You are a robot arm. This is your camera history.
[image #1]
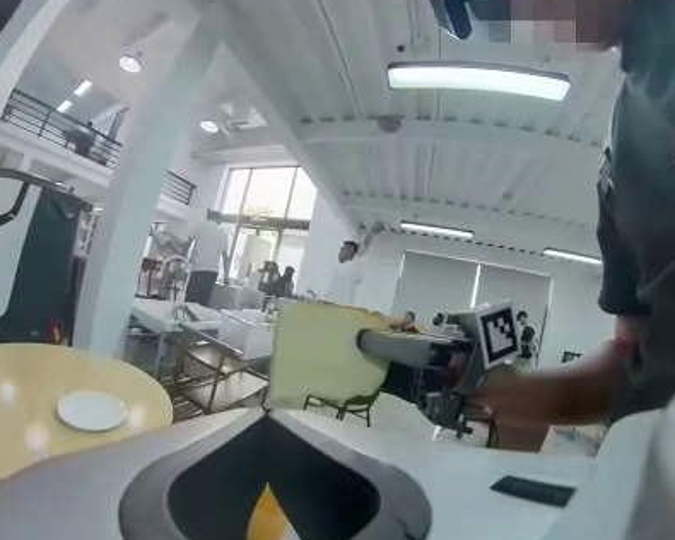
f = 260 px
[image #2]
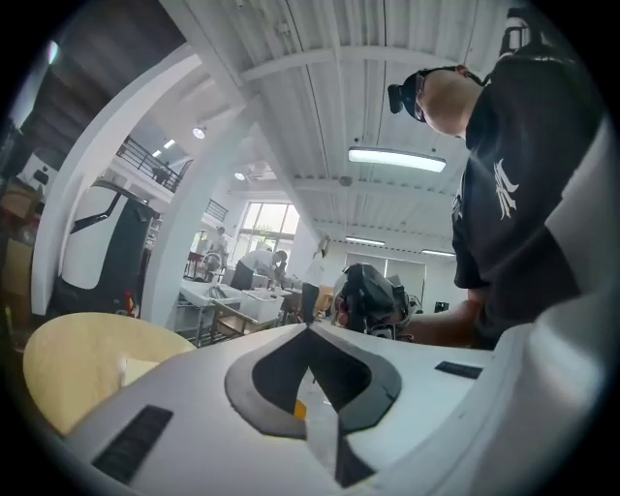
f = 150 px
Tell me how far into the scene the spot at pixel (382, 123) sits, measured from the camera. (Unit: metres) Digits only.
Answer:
1.2
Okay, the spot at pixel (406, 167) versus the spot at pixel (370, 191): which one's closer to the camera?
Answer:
spot at pixel (406, 167)
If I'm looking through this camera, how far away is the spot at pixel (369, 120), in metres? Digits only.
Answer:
1.3
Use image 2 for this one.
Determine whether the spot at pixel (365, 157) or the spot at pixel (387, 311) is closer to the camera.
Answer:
spot at pixel (387, 311)
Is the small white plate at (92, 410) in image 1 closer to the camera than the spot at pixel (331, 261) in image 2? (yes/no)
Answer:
yes
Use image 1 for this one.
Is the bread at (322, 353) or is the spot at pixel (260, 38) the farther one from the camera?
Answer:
spot at pixel (260, 38)
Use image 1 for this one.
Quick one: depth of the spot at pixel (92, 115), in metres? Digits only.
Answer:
4.3
